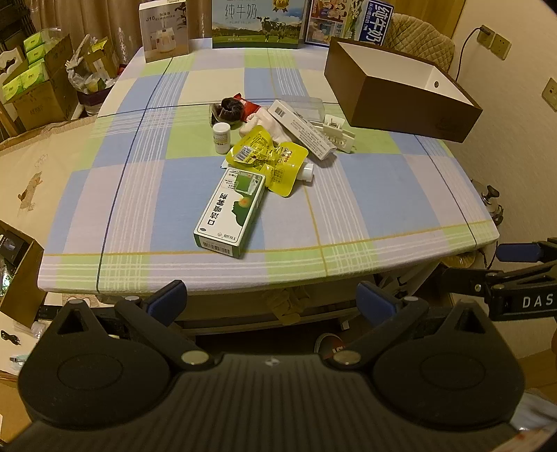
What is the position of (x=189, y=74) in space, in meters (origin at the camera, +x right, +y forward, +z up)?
(-0.212, 0.562, 0.374)

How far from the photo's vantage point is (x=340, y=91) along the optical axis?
512 mm

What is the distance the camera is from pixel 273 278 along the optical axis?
0.300m

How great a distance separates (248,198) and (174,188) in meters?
0.122

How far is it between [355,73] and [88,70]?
1229 mm

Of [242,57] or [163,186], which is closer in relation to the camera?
[163,186]

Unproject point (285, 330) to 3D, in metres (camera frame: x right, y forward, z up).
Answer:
(0.052, 0.945, -0.426)

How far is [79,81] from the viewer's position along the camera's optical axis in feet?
2.713

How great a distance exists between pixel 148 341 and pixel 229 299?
64.3 centimetres

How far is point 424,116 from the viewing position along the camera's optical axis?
0.454 meters

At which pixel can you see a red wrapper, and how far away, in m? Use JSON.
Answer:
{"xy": [245, 104], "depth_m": 0.458}

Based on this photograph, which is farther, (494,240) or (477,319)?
(494,240)

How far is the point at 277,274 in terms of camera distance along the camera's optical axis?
0.303m

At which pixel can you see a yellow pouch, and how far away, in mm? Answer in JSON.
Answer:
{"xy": [269, 160], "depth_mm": 362}

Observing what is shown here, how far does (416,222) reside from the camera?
36.4 cm

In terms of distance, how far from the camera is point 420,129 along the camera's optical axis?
48.8 cm

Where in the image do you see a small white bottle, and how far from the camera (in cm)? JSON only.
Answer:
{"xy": [221, 137], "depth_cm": 37.8}

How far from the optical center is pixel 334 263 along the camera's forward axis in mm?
316

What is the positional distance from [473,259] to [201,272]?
3.004 feet

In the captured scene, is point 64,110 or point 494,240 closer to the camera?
point 494,240
